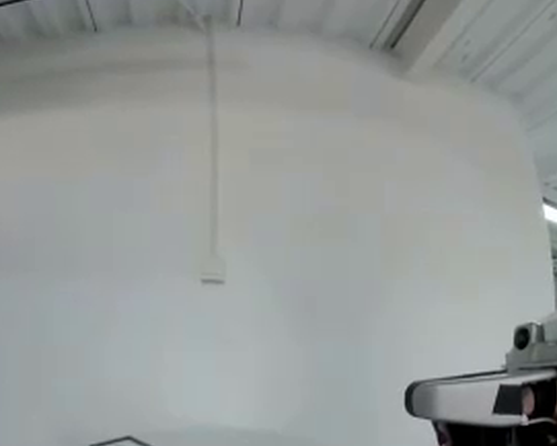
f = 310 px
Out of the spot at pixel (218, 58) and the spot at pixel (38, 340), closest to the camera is the spot at pixel (38, 340).
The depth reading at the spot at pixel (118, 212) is 113.3 centimetres.
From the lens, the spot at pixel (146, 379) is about 96.0 centimetres away.
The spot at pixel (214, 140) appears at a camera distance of 135.7 centimetres.
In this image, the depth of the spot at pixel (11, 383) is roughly 77.3 centimetres.
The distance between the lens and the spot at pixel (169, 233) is 116.6 centimetres.
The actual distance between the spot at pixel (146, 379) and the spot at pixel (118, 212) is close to 67.5 centimetres.
